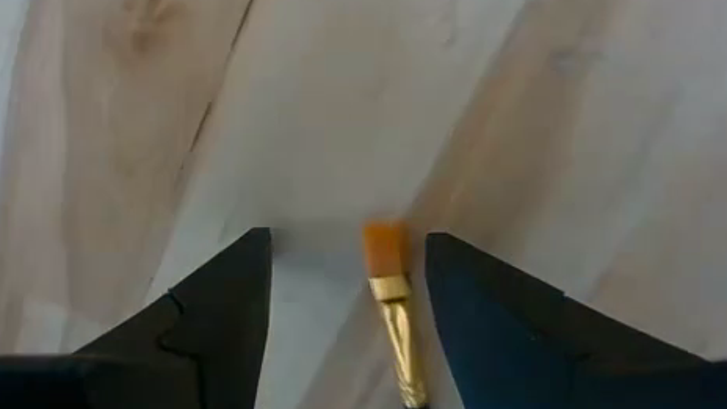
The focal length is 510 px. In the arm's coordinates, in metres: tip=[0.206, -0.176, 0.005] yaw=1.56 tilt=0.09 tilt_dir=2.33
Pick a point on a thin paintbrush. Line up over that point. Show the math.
Thin paintbrush: pixel (390, 307)
Going straight down, the gripper lands at: (348, 246)
Gap right in the picture ≈ 0.009 m
Gap up in the picture ≈ -0.013 m
Picture right, in the arm's axes = (cos(yaw), sin(yaw)) = (cos(1.56), sin(1.56)) = (0.011, 1.000)
Picture up, in the arm's axes = (-sin(yaw), cos(yaw)) = (-1.000, 0.011)
Move = gap right × picture right + gap up × picture up = 0.009 × (0.011, 1.000) + (-0.013) × (-1.000, 0.011) = (0.013, 0.009) m
Target = tip + move = (0.206, -0.176) + (0.013, 0.009) = (0.219, -0.167) m
Length of the move = √(0.013² + 0.009²) = 0.016 m
Already lined up (within 0.02 m)? 0.016 < 0.02, so yes
